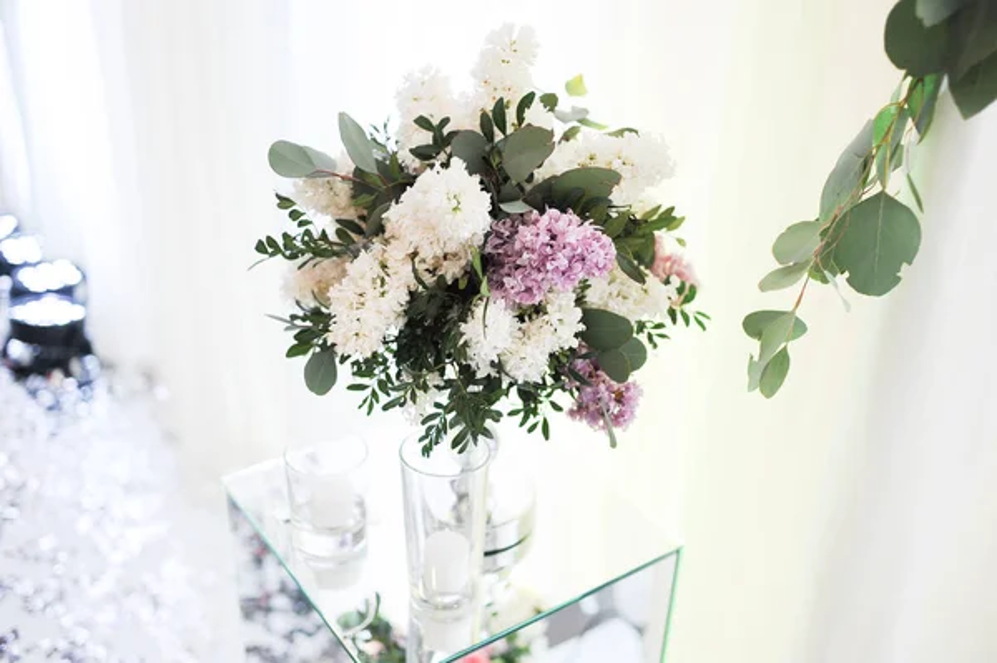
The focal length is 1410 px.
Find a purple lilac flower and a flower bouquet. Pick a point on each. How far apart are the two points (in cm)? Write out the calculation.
Purple lilac flower: at (544, 255), depth ~ 116.4 cm
Flower bouquet: at (482, 255), depth ~ 122.8 cm
Offset across the image ~ 5.2 cm
Depth offset = 122.8 - 116.4 = 6.4 cm
Distance = sqrt(offset across the image**2 + depth offset**2) = sqrt(5.2**2 + 6.4**2) = 8.2 cm
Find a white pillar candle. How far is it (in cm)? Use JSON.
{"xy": [446, 562], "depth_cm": 145.3}
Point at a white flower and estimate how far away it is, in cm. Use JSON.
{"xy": [617, 157], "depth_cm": 125.3}
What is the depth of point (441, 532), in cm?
143.1
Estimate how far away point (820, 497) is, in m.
1.45
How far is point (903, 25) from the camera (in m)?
0.84
